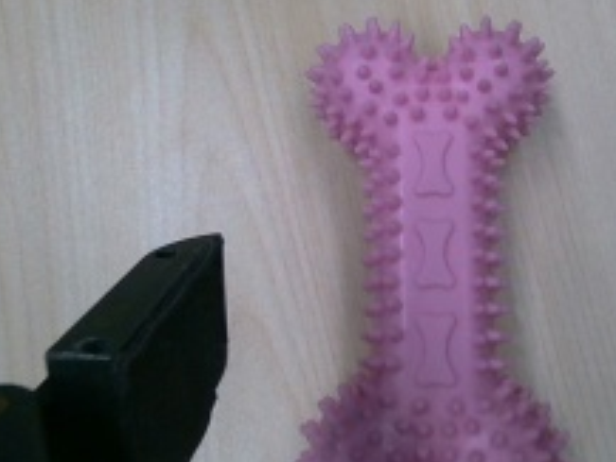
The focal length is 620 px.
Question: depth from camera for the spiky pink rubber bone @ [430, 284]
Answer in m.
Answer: 0.134 m

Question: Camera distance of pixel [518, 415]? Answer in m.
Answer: 0.127 m

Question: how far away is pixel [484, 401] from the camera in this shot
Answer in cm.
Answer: 12.7 cm

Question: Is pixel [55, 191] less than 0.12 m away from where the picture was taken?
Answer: No

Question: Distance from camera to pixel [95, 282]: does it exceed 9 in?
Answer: No

